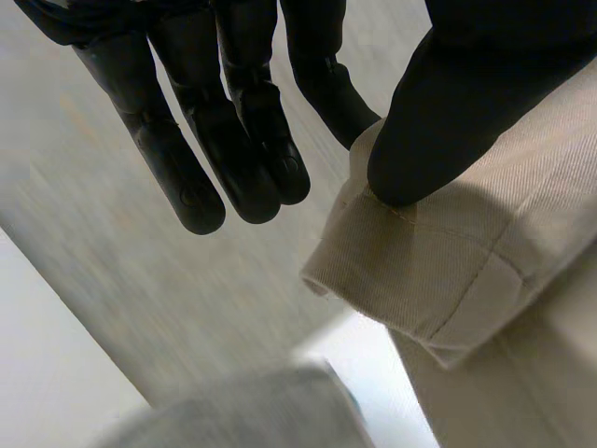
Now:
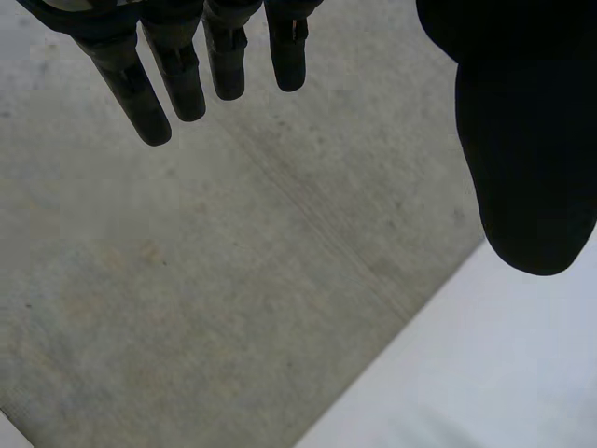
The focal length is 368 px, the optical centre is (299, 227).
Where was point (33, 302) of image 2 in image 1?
[84, 209]
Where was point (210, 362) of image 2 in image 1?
[232, 278]
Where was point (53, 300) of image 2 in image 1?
[102, 208]
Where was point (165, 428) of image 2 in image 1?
[190, 327]
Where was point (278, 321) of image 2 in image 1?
[293, 251]
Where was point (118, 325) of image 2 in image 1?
[156, 237]
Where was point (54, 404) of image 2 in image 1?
[99, 296]
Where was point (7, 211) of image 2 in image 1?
[64, 124]
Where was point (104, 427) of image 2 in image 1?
[140, 320]
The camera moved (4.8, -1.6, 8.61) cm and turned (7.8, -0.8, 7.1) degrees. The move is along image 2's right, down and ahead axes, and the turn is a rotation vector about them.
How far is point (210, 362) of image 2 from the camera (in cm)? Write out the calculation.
Match in image 1: (232, 278)
Lens distortion: small
Without the rotation = (232, 278) rotated by (-7.8, 0.8, -7.1) degrees = (246, 338)
Shift in x = 246 − 210 = 36 px
Pixels from centre = 246 − 299 = -53 px
Depth = (focal length × move right − pixels from centre × move ahead) / shift = (368 × 4.8 − (-53) × 8.61) / 36 = (1766.4 − (-456.33)) / 36 = 2222.73 / 36 = 61.7 cm
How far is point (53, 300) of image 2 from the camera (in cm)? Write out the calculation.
Match in image 1: (102, 208)
Lens distortion: small
Without the rotation = (102, 208) rotated by (-7.8, 0.8, -7.1) degrees = (110, 282)
Shift in x = 110 − 53 = 57 px
Pixels from centre = 110 − 299 = -189 px
Depth = (focal length × move right − pixels from centre × move ahead) / shift = (368 × 4.8 − (-189) × 8.61) / 57 = (1766.4 − (-1627.29)) / 57 = 3393.69 / 57 = 59.5 cm
